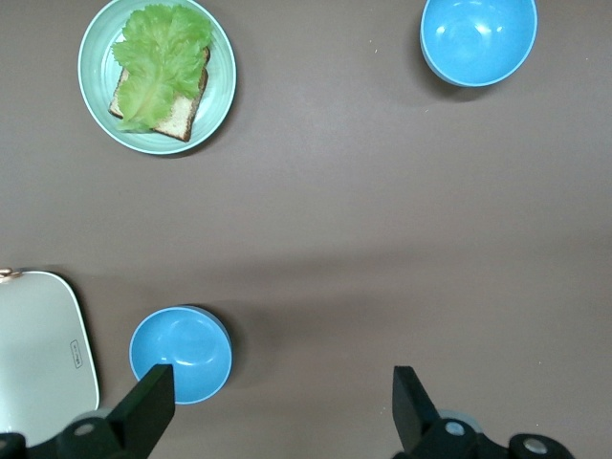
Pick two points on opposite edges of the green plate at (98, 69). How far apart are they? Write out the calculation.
True size ≈ 20.2 cm
Opposite edges: (78, 77), (235, 77)
Size in pixels = 235 - 78 = 157 px
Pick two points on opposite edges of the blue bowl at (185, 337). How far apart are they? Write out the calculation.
True size ≈ 13.6 cm
Opposite edges: (139, 325), (226, 378)
Size in pixels = sqrt((226 - 139)^2 + (378 - 325)^2) = 102 px
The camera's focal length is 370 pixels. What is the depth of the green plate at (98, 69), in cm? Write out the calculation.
Distance from the camera = focal length * true size / size in pixels = 370 * 20.2 / 157 = 47.6 cm
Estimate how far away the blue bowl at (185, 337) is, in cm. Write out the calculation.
Distance from the camera = focal length * true size / size in pixels = 370 * 13.6 / 102 = 49.3 cm
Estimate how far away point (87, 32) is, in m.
0.466
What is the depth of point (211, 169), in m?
0.507
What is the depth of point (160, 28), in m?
0.461
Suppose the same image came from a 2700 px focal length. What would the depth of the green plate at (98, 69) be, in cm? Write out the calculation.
Distance from the camera = focal length * true size / size in pixels = 2700 * 20.2 / 157 = 347.4 cm
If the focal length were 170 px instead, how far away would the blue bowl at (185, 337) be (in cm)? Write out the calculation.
Distance from the camera = focal length * true size / size in pixels = 170 * 13.6 / 102 = 22.7 cm
